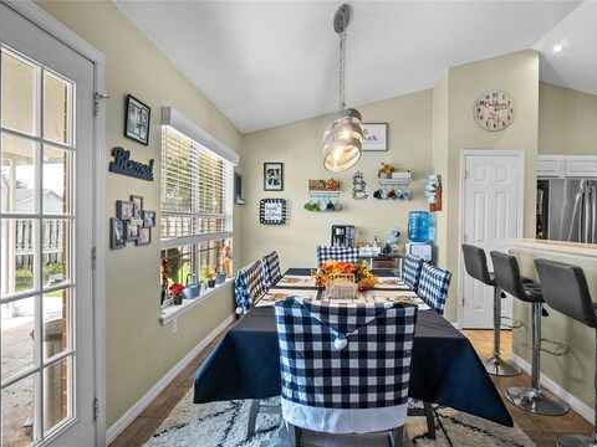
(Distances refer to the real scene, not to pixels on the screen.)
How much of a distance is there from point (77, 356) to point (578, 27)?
4.79m

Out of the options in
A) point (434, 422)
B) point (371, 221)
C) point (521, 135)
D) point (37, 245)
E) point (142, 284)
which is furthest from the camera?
point (371, 221)

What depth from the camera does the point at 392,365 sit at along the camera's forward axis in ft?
3.91

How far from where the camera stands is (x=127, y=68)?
218cm

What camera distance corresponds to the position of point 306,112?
15.2 feet

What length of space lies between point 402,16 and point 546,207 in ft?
9.01

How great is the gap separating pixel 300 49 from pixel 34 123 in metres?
2.05

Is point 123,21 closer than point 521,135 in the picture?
Yes

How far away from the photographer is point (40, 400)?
160 cm

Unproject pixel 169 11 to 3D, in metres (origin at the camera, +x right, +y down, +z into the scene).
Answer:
(-0.77, -1.27, 2.14)

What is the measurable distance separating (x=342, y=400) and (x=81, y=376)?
140 centimetres

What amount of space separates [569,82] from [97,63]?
16.8 feet

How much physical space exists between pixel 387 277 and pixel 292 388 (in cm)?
179

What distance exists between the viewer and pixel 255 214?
16.3 feet

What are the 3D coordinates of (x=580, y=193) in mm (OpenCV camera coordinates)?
(3256, -352, 3878)

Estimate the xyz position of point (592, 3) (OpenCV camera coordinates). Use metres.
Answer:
(2.56, -1.92, 2.91)

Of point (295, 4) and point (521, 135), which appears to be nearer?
point (295, 4)

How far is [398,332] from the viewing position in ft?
3.83

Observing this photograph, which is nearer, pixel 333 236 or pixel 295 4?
pixel 295 4

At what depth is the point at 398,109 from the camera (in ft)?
15.5

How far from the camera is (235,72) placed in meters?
3.06

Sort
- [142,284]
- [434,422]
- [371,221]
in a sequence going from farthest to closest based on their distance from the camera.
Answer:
1. [371,221]
2. [142,284]
3. [434,422]

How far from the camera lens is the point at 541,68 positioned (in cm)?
411
